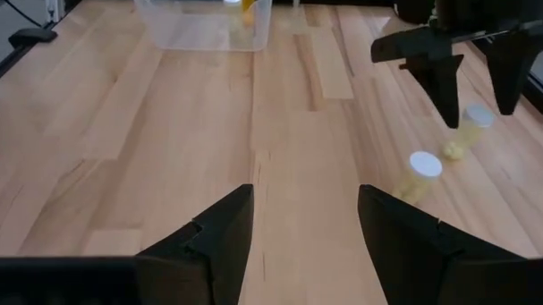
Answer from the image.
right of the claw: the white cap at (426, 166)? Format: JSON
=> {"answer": true}
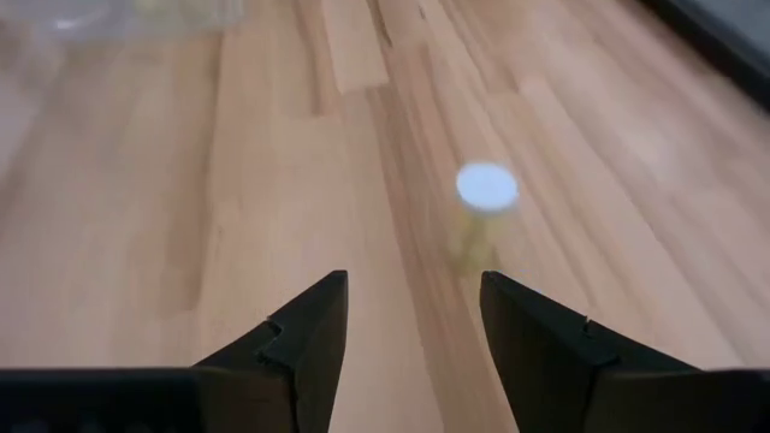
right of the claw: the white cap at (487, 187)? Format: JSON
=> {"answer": true}
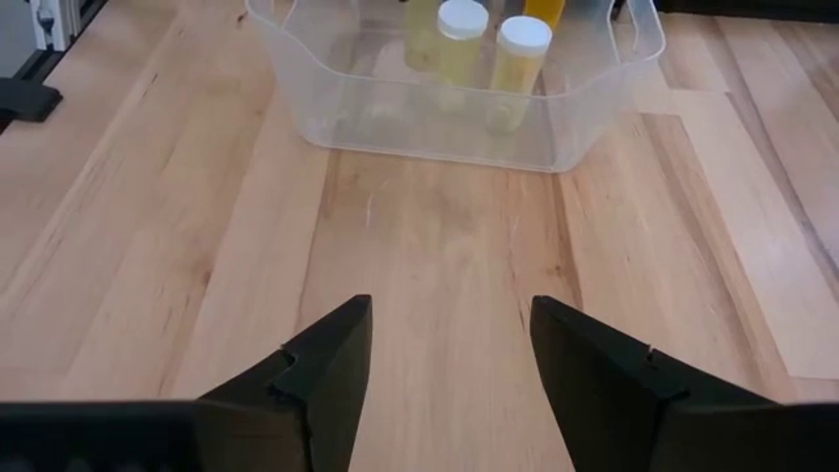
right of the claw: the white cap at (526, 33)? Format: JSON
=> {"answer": true}
